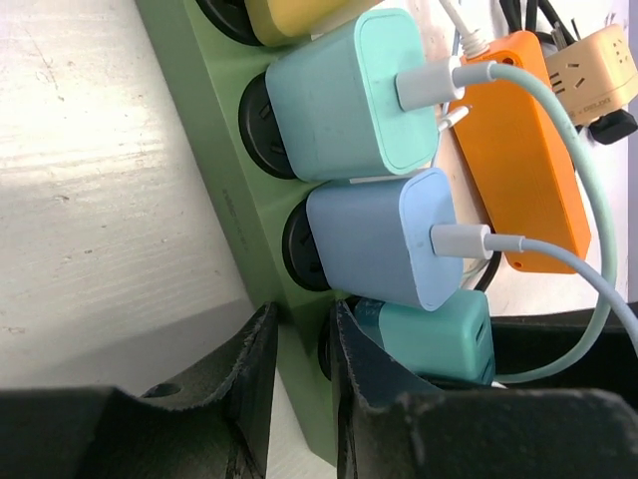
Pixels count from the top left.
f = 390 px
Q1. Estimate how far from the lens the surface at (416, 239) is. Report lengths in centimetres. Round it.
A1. approximately 11 centimetres

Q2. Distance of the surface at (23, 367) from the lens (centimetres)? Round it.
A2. approximately 11 centimetres

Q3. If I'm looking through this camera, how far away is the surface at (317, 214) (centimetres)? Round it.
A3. approximately 13 centimetres

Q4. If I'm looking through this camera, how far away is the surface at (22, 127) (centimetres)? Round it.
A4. approximately 11 centimetres

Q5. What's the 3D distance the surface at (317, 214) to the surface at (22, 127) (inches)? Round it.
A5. approximately 3 inches

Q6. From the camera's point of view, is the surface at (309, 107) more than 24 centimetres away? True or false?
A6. false

